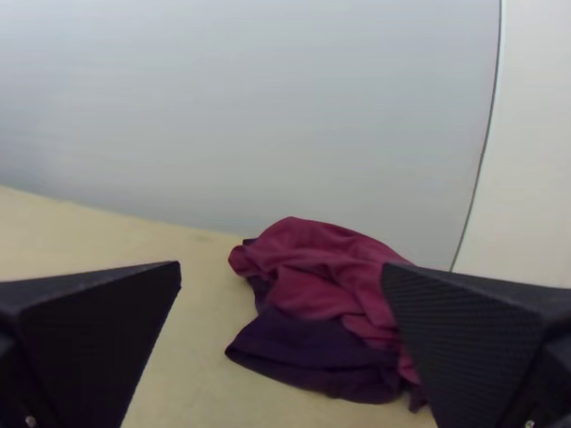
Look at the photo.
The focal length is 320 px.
(1) Is the distance from the camera to the surface at (258, 228) greater than the distance to the surface at (372, 362)?
Solution: yes
(2) Quick one: depth of the surface at (542, 146), in cm? No need to be exact.
Solution: The image puts the surface at (542, 146) at a depth of 54cm.
(3) Quick check: how far is the surface at (163, 406) from the surface at (542, 146), in cm? No need to be exact.
Solution: In the real scene, the surface at (163, 406) and the surface at (542, 146) are separated by 80cm, point to point.
(4) Which is nearest the camera out of the surface at (240, 366) and the surface at (163, 406)?
Solution: For the surface at (240, 366) versus the surface at (163, 406), closer to the camera is the surface at (163, 406).
